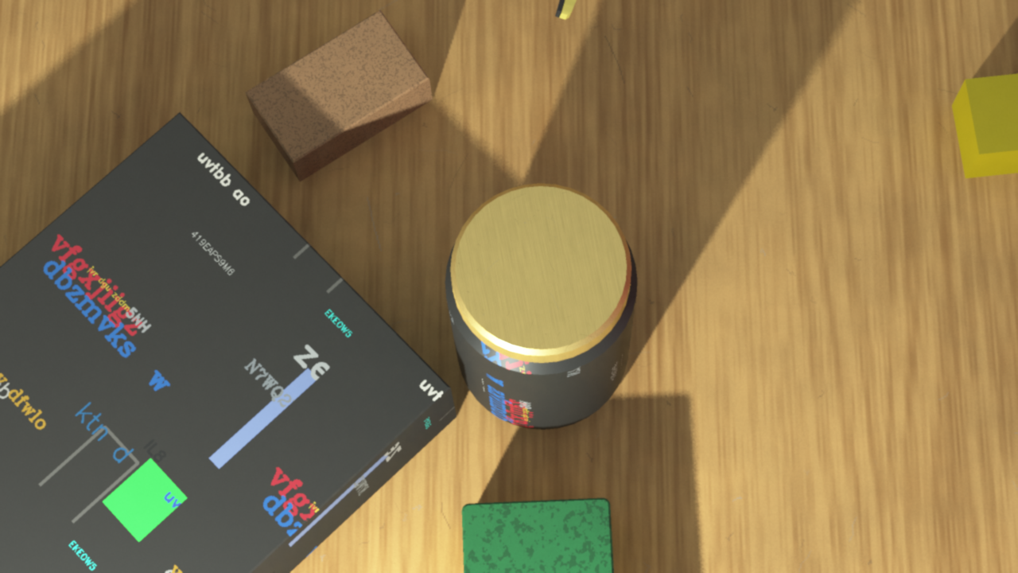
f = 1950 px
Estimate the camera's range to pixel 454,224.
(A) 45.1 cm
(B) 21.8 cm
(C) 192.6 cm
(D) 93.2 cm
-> D
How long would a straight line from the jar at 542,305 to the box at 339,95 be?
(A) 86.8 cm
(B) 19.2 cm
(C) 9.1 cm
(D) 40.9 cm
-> B
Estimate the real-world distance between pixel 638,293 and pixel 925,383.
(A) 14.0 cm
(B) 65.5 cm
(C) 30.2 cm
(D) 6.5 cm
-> A
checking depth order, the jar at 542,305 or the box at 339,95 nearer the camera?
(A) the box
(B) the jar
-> B
